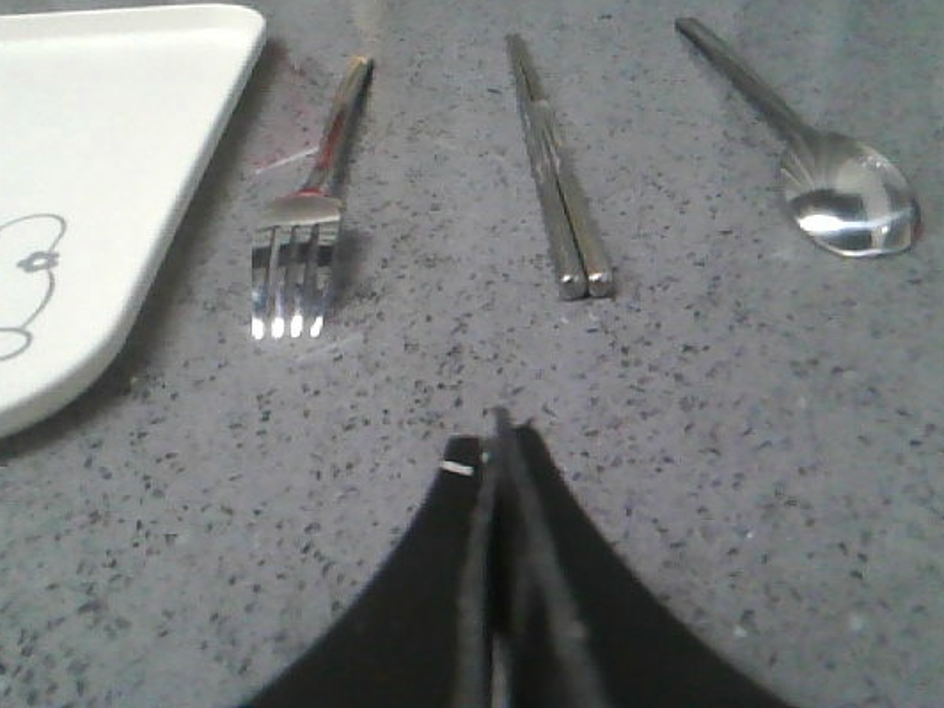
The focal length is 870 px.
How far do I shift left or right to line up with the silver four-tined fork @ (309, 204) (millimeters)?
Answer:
My estimate is 53 millimeters left.
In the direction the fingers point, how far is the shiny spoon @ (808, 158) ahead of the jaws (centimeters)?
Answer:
About 17.7 centimeters, forward only.
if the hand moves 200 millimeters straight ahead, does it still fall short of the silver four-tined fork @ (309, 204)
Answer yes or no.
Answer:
no
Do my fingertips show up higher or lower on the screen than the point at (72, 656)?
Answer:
In the photo, the fingertips appear higher than the point at (72, 656).
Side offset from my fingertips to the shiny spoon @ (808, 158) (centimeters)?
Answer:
About 9.9 centimeters right.
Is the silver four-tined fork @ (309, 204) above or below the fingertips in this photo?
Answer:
The silver four-tined fork @ (309, 204) appears above the fingertips in the photo.
